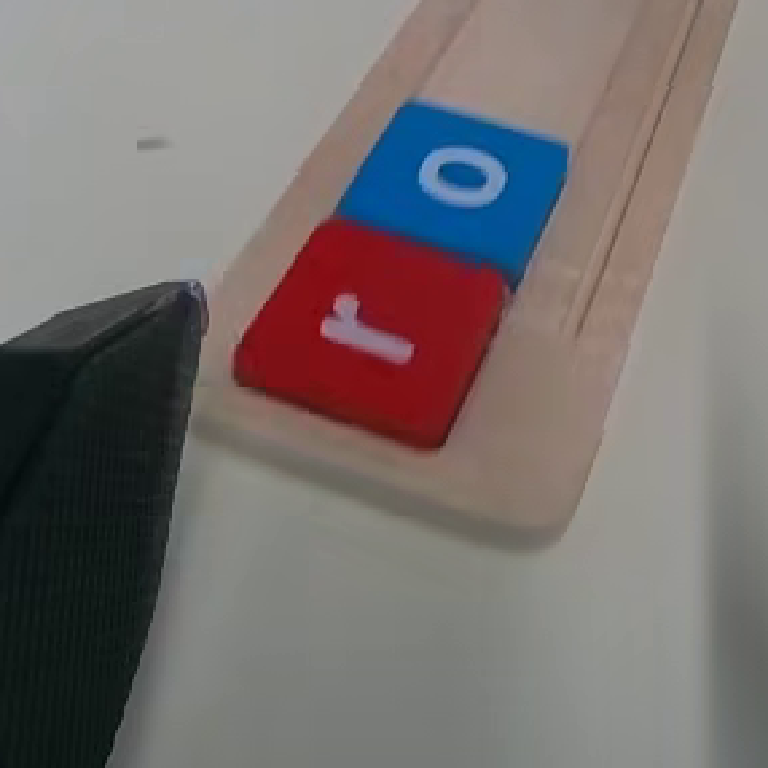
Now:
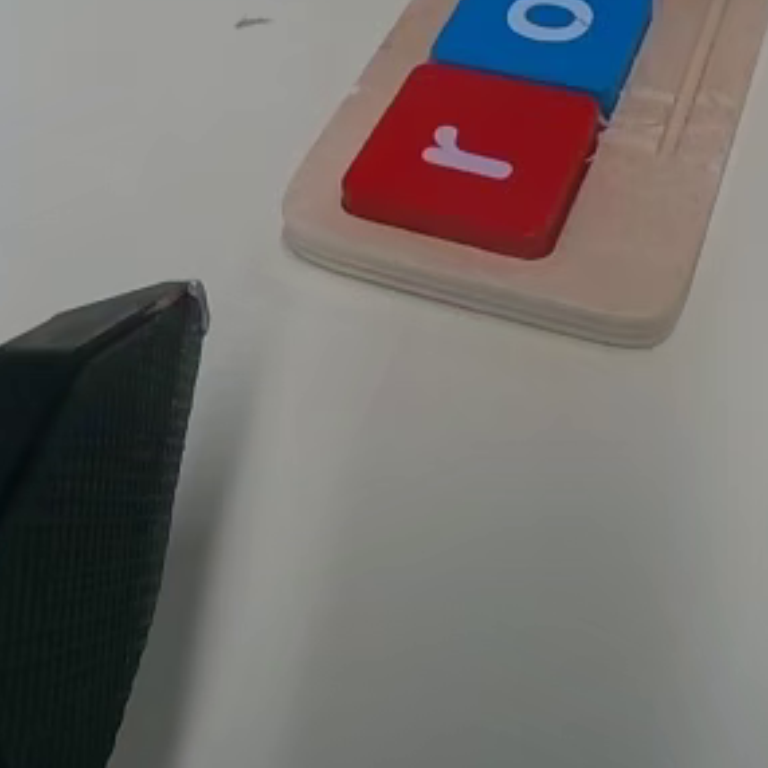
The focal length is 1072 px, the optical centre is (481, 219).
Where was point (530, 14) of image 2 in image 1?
[443, 171]
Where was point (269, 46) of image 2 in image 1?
[171, 176]
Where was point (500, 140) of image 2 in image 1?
[402, 315]
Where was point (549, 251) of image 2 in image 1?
[444, 442]
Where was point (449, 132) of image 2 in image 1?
[350, 303]
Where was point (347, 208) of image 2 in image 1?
[239, 379]
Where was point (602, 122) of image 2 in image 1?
[507, 298]
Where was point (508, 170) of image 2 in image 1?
[408, 351]
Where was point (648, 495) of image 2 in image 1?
[531, 719]
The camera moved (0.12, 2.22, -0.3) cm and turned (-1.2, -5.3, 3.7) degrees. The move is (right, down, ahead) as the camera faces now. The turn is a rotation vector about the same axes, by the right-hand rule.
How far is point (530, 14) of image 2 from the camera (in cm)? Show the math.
In image 1: (443, 171)
Lens distortion: small
Without the rotation = (443, 171) rotated by (1.2, 5.3, -3.7) degrees = (538, 148)
Shift in y = 148 − 14 = 134 px
Pixels from centre = 148 − 219 = -71 px
Depth = (focal length × move down − pixels from centre × move ahead) / shift = (1072 × 2.22 − (-71) × (-0.3)) / 134 = (2379.84 − 21.3) / 134 = 2358.54 / 134 = 17.6 cm
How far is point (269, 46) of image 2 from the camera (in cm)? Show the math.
In image 1: (171, 176)
Lens distortion: small
Without the rotation = (171, 176) rotated by (1.2, 5.3, -3.7) degrees = (273, 171)
Shift in y = 171 − 46 = 125 px
Pixels from centre = 171 − 219 = -48 px
Depth = (focal length × move down − pixels from centre × move ahead) / shift = (1072 × 2.22 − (-48) × (-0.3)) / 125 = (2379.84 − 14.4) / 125 = 2365.44 / 125 = 18.9 cm
